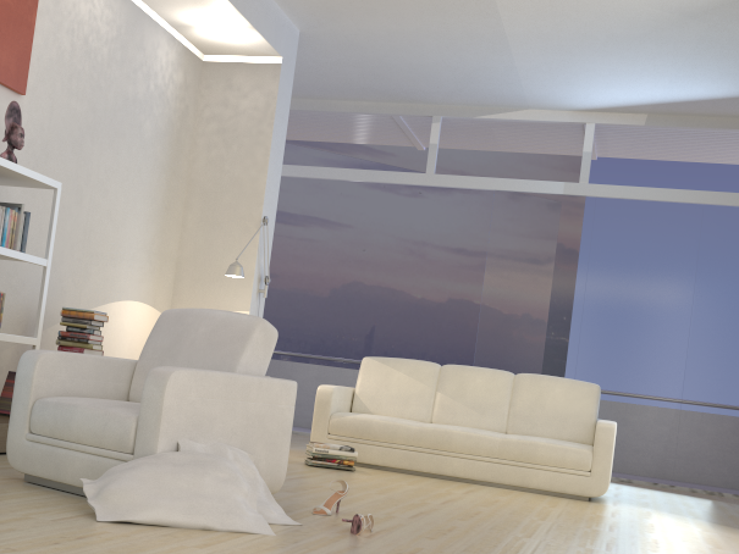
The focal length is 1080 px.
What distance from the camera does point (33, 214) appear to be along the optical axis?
22.5 ft

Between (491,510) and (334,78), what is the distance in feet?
19.4

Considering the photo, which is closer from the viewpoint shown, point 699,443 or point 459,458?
point 459,458

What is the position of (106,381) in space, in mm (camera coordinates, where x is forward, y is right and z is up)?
(4882, -1205, -478)

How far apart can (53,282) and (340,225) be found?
9.38m

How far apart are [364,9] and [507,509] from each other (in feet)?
14.4

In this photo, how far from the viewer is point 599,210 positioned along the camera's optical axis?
10964 mm

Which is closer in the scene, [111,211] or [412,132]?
[111,211]

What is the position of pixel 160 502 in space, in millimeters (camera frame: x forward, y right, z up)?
(3825, -751, -812)

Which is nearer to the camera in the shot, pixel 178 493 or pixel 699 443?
pixel 178 493

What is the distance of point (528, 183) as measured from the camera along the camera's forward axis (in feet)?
36.5

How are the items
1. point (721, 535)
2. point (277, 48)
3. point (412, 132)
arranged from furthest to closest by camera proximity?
point (412, 132) > point (277, 48) > point (721, 535)

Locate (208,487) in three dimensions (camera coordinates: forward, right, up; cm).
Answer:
(397, -60, -79)

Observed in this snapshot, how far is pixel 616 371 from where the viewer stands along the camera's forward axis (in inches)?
422

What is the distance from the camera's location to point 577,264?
1094 centimetres

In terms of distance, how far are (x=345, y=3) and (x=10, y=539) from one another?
6355mm

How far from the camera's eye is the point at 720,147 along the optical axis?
38.0 ft

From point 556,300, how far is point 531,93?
2.04m

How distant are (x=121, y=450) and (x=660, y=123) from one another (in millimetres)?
8010

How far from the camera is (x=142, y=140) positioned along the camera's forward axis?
8276 millimetres

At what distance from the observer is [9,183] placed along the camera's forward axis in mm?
6272

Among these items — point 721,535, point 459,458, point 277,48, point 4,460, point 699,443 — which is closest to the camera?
point 4,460

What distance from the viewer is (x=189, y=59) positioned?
901cm
